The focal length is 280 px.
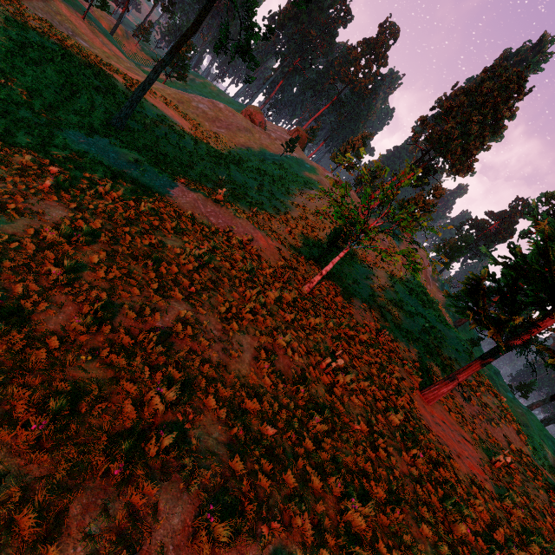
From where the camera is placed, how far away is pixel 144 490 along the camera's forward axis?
163 inches

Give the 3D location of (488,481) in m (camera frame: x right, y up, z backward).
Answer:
(7.74, -7.49, -10.17)

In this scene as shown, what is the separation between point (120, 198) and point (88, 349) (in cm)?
775

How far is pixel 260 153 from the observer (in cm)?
3741

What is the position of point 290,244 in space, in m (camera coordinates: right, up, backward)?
(0.83, 2.15, -18.31)

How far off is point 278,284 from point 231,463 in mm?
7771

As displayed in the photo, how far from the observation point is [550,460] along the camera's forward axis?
26.1 meters

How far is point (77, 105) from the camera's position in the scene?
59.4ft

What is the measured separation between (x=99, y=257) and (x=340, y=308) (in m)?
11.6

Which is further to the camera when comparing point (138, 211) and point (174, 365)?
point (138, 211)

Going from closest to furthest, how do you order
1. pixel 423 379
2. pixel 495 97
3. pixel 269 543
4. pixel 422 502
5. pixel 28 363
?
1. pixel 269 543
2. pixel 28 363
3. pixel 422 502
4. pixel 423 379
5. pixel 495 97

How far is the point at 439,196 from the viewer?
34875 mm

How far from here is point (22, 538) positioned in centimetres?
336

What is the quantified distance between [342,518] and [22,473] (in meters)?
5.46

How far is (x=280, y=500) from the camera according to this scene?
4.87m

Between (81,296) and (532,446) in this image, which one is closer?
(81,296)

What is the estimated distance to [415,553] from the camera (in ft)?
19.1

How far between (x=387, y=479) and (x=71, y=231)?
34.1 ft

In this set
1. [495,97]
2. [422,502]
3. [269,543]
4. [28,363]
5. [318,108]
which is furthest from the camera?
[318,108]

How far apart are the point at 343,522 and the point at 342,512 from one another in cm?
16

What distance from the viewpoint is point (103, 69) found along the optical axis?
23.0 metres

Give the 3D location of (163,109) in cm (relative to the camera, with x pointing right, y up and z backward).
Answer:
(-1177, 1732, -2864)

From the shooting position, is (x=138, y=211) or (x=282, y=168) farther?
(x=282, y=168)
